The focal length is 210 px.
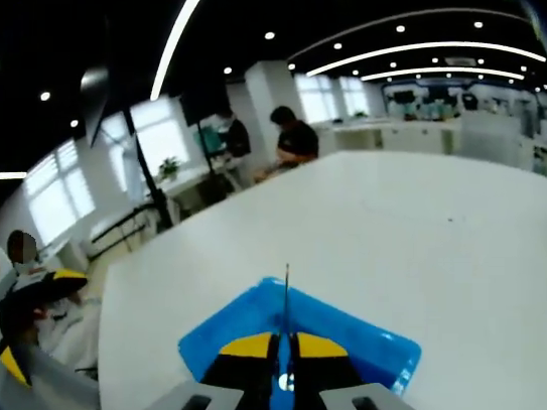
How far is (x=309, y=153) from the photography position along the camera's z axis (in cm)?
197.5

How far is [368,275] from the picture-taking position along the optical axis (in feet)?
0.795

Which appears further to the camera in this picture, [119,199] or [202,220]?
[119,199]

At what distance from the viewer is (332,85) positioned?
4722mm

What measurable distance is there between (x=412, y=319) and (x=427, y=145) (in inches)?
92.30

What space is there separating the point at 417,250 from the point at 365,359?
7.44 inches

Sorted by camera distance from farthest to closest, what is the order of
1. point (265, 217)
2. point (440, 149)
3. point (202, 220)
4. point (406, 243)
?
point (440, 149) → point (202, 220) → point (265, 217) → point (406, 243)

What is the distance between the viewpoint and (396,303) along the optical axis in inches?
7.30

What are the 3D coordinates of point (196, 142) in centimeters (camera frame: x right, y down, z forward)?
(-66.6, -55.7, 173.0)

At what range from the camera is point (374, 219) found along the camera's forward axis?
366 millimetres

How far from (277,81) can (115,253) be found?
389.6 centimetres

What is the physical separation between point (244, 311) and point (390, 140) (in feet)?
8.338

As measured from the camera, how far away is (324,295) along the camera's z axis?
23.4cm

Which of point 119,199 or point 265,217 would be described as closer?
point 265,217

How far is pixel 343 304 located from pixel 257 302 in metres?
0.097

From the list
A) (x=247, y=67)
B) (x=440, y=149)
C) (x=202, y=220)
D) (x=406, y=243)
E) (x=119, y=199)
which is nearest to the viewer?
(x=406, y=243)

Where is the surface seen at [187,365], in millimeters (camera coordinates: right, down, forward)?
(-72, 127, 127)

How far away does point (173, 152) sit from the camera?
3362 millimetres

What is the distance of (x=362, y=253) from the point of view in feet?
0.938

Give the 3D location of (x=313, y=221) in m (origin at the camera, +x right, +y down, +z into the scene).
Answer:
(0.081, 0.032, 0.426)

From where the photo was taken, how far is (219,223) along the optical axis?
0.560 meters

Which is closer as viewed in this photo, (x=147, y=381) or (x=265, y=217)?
(x=147, y=381)

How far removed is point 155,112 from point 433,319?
13.523 feet
